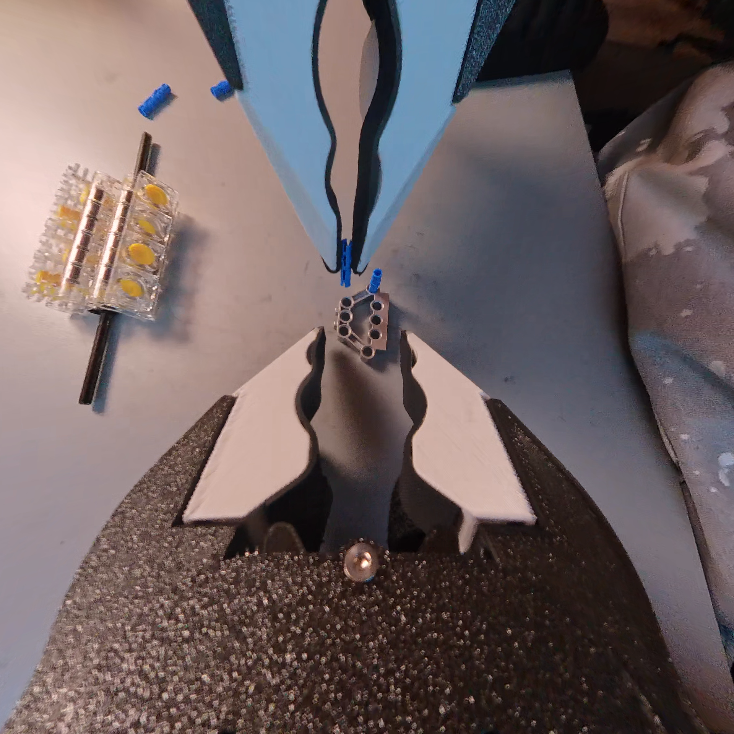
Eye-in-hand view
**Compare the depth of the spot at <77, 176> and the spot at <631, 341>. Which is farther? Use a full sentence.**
Between the spot at <77, 176> and the spot at <631, 341>, the one lying at greater depth is the spot at <631, 341>.

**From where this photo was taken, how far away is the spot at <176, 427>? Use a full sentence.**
The distance from the camera to the spot at <176, 427> is 14.4 centimeters.

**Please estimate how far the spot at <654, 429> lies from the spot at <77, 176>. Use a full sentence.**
The distance of the spot at <654, 429> from the spot at <77, 176> is about 32.6 centimeters.

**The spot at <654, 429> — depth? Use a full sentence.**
The spot at <654, 429> has a depth from the camera of 17.5 centimeters.

